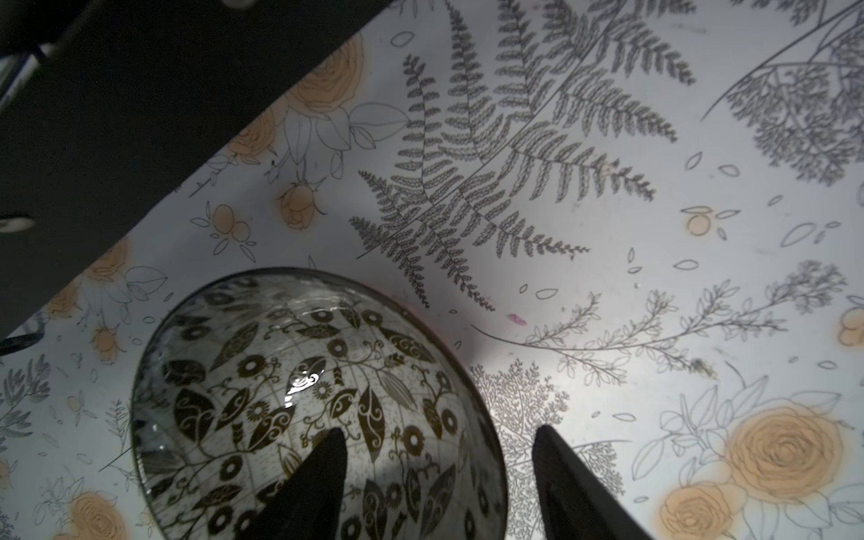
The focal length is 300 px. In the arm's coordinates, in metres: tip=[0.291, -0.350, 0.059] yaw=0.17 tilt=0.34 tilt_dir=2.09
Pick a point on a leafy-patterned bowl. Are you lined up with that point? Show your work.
Leafy-patterned bowl: pixel (304, 397)
Spot straight below the gripper: (448, 374)
Error right in the picture: about -0.062 m
Error up in the picture: about -0.008 m
Picture right, in the arm's axes = (cos(yaw), sin(yaw)) = (cos(0.17), sin(0.17)) = (0.986, 0.169)
Picture up, in the arm's axes = (-sin(yaw), cos(yaw)) = (-0.169, 0.986)
Move = error right * picture right + error up * picture up = -0.062 * (0.986, 0.169) + (-0.008) * (-0.169, 0.986) = (-0.060, -0.018) m
New position = tip + move = (0.291, -0.350) + (-0.060, -0.018) = (0.231, -0.368) m
Distance to move = sqrt((-0.060)^2 + (-0.018)^2) = 0.063 m
Lined up (within 0.02 m)? 0.063 >= 0.02, so no
